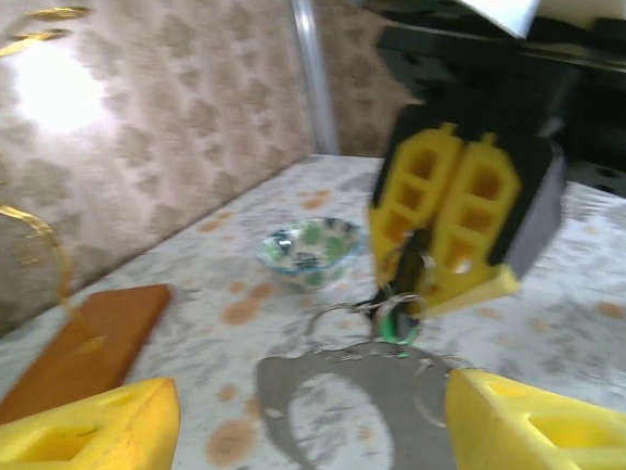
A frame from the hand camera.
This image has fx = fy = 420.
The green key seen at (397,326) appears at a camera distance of 14.8 cm.
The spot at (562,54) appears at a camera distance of 12.5 cm.
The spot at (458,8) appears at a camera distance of 11.3 cm.
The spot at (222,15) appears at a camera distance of 74.4 cm.
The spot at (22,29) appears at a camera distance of 52.1 cm.
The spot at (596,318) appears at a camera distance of 38.4 cm.
